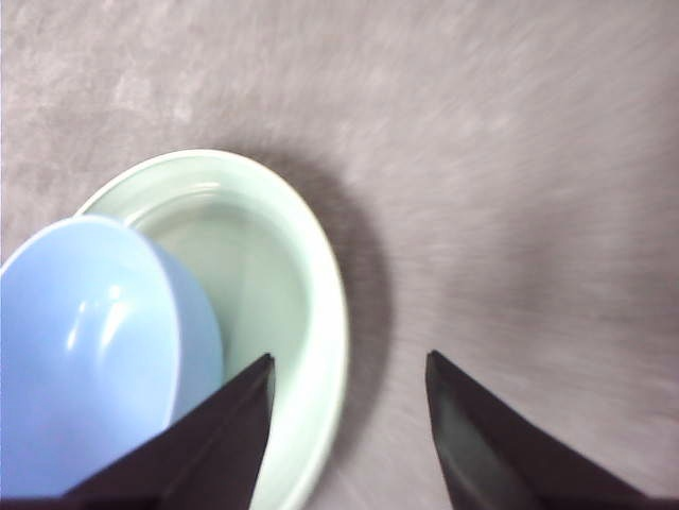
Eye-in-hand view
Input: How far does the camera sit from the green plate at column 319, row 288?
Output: It's 20.8 centimeters away.
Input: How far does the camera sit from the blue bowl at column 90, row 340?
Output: It's 24.7 centimeters away.
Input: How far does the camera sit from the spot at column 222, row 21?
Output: It's 29.1 centimeters away.
